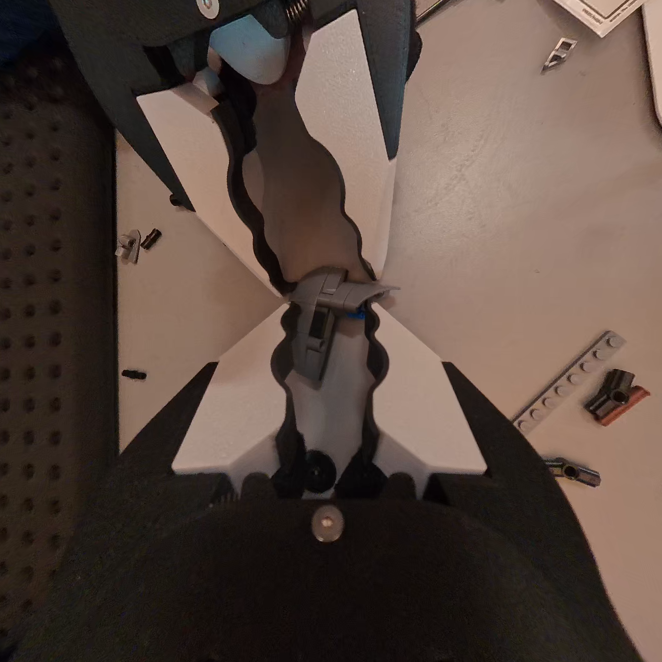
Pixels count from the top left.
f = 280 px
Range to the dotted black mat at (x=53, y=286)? Roughly 190 millimeters.
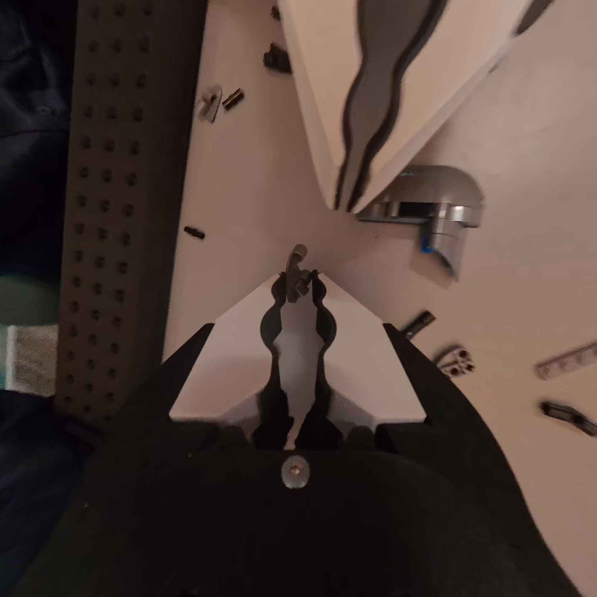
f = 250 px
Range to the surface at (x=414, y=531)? Roughly 42 millimeters.
